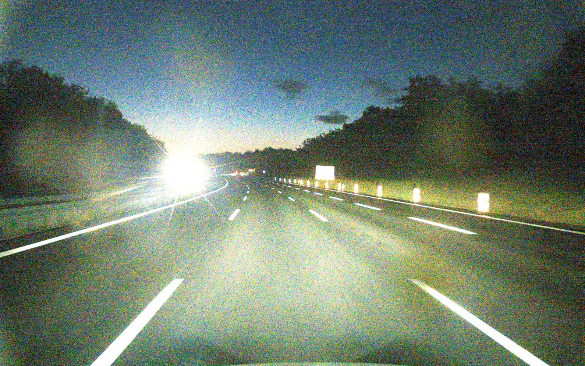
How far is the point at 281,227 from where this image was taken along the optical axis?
1617 centimetres

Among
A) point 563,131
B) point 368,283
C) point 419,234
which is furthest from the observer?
point 563,131

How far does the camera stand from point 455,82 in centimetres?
5418

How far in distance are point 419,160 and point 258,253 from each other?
4170cm

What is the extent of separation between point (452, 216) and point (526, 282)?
14449 millimetres

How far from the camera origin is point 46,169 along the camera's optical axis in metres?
71.3

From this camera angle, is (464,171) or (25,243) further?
(464,171)

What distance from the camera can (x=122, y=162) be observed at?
26.5 meters

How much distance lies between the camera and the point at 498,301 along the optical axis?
6.38 metres

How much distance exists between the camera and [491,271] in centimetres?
849

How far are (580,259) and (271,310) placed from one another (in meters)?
7.28

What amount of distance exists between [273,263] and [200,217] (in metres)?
11.3

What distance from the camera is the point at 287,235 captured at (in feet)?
45.8

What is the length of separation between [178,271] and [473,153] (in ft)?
117

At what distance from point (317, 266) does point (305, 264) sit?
0.29m

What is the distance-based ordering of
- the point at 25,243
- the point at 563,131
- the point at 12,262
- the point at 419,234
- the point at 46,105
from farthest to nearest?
the point at 46,105 → the point at 563,131 → the point at 419,234 → the point at 25,243 → the point at 12,262

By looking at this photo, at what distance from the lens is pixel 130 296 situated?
21.2 ft

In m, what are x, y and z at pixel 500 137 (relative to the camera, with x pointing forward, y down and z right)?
(36.67, -3.05, 15.16)

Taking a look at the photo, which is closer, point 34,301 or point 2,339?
point 2,339

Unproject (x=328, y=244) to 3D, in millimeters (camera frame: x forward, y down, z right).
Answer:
(11974, 1485, 761)

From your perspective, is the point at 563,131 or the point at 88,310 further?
the point at 563,131

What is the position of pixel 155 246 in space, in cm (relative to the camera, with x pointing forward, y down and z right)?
(1130, 145, -326)

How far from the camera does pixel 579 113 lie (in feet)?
87.7
